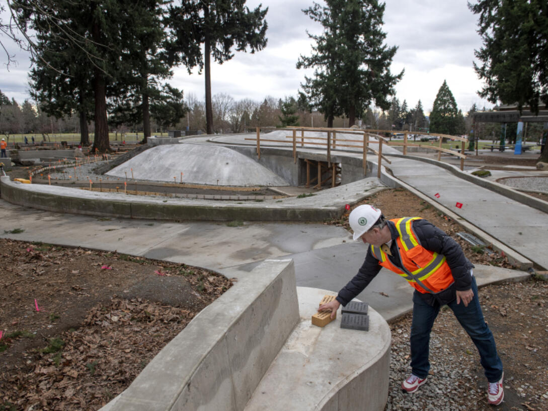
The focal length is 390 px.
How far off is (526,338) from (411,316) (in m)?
1.12

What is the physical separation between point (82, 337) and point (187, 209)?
5.36 metres

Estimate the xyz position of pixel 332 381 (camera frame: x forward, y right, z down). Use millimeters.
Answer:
(2660, 405, 1207)

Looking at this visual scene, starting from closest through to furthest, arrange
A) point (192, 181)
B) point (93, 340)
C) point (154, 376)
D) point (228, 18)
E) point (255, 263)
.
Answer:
point (154, 376)
point (93, 340)
point (255, 263)
point (192, 181)
point (228, 18)

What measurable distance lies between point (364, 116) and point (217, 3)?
63.4ft

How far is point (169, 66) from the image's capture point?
3974 cm

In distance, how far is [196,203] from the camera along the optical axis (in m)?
9.34

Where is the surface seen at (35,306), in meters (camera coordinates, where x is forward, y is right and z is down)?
(4.34, -2.64, 1.12)

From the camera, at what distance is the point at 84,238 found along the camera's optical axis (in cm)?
773

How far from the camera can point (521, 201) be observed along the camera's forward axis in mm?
8443

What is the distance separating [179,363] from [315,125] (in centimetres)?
7418

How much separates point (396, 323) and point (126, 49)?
32.1 m

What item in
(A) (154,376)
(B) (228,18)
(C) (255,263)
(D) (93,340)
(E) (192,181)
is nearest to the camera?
(A) (154,376)

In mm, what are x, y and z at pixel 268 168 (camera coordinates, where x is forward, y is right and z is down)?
(23196, -295, -2226)

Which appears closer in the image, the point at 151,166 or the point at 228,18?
the point at 151,166

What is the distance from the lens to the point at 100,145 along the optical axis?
3350 cm

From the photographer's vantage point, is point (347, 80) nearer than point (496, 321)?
No

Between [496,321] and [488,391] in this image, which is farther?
[496,321]

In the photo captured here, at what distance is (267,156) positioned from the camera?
23.4 metres

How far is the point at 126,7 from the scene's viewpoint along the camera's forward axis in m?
24.1

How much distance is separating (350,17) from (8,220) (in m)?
36.4

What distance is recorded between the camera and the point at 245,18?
3777 centimetres

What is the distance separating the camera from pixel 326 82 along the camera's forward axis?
3895 cm
